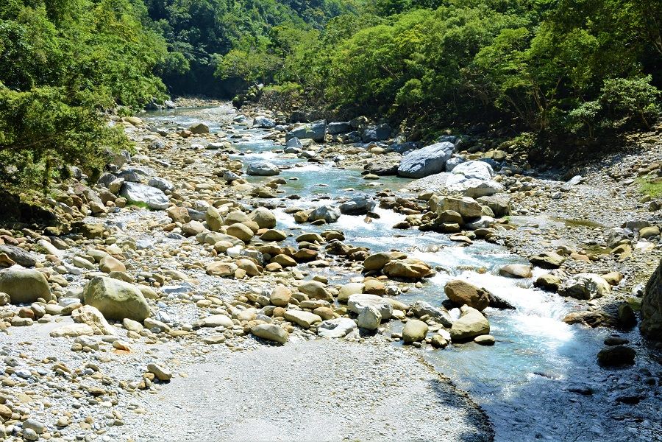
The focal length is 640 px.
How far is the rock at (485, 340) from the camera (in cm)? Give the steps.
Edges: (473, 340), (495, 340)
Physical size ≈ 37.2 cm
Size in pixels = 495 - 473 = 22 px
Distance = focal length * physical size / size in pixels = 640 * 37.2 / 22 = 1082.2 cm
